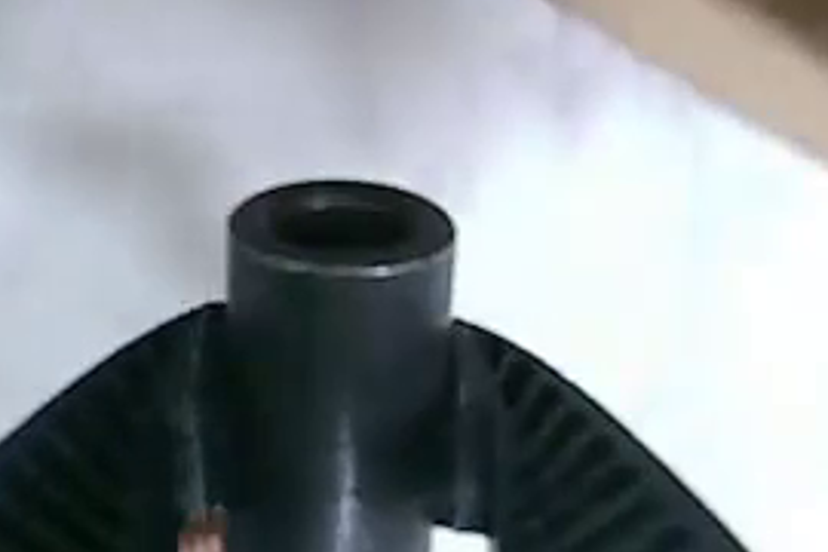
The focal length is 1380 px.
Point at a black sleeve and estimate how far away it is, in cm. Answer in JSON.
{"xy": [341, 403], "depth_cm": 11.4}
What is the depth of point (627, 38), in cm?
9.1
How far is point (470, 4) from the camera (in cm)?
13.3
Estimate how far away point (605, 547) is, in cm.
10.0
